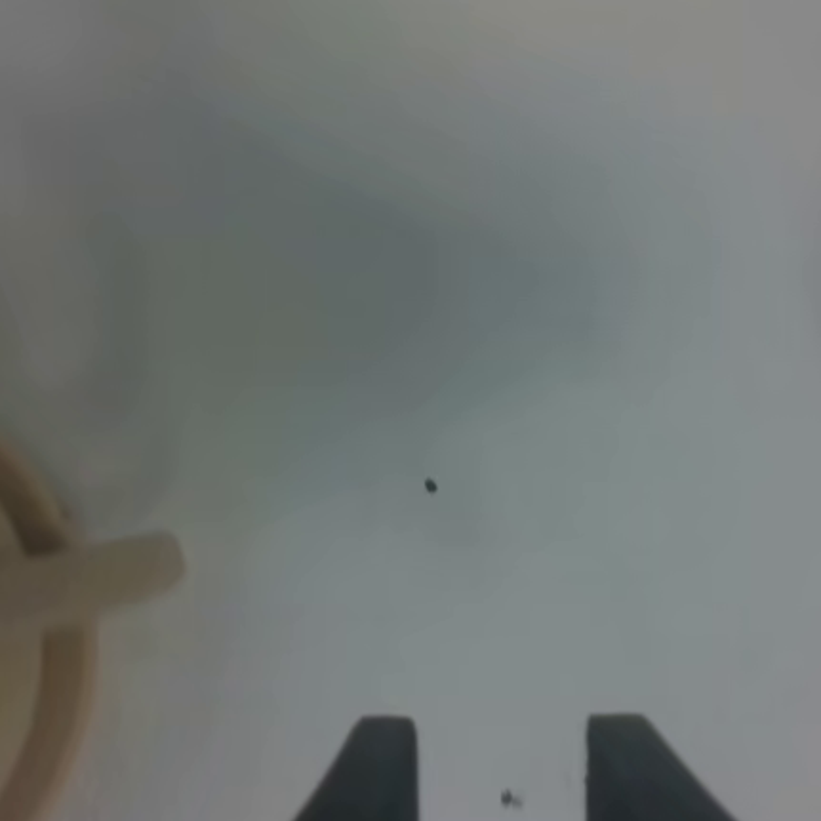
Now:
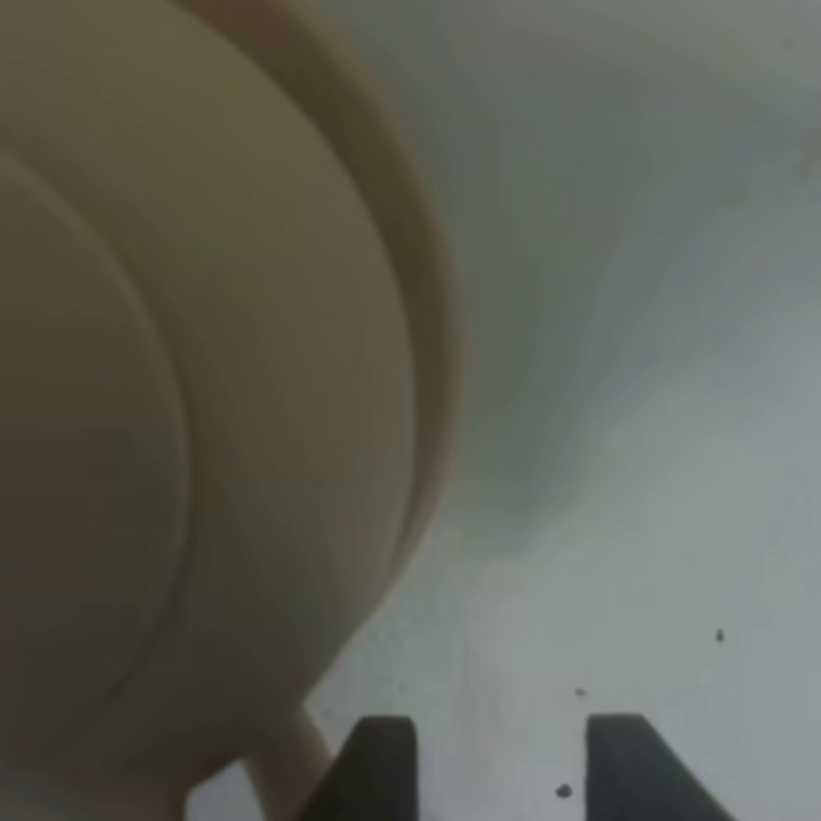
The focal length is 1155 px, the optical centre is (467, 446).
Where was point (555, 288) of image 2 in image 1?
[199, 561]
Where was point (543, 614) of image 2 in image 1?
[183, 794]
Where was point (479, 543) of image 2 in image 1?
[138, 740]
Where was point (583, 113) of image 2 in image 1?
[220, 453]
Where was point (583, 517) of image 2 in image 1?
[214, 721]
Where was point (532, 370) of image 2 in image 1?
[182, 616]
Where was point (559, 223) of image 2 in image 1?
[203, 520]
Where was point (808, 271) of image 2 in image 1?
[365, 555]
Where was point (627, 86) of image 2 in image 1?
[248, 438]
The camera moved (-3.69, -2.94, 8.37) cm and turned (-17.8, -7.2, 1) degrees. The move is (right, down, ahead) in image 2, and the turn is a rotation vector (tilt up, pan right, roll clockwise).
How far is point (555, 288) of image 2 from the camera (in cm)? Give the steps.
Same point in image 1: (199, 561)
Lens distortion: small
Without the rotation = (199, 561) rotated by (17.8, 7.2, -1) degrees = (345, 202)
Shift in x = 345 - 555 = -210 px
Pixels from centre = 345 - 467 = -122 px
Depth = (focal length * move right - pixels from centre * move ahead) / shift = (1155 * (-3.69) - (-122) * 8.37) / (-210) = (-4261.95 - (-1021.14)) / (-210) = -3240.81 / (-210) = 15.4 cm
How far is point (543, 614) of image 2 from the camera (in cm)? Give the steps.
Same point in image 1: (183, 794)
Lens distortion: small
Without the rotation = (183, 794) rotated by (17.8, 7.2, -1) degrees = (345, 425)
Shift in x = 345 - 543 = -198 px
Pixels from centre = 345 - 467 = -122 px
Depth = (focal length * move right - pixels from centre * move ahead) / shift = (1155 * (-3.69) - (-122) * 8.37) / (-198) = (-4261.95 - (-1021.14)) / (-198) = -3240.81 / (-198) = 16.4 cm
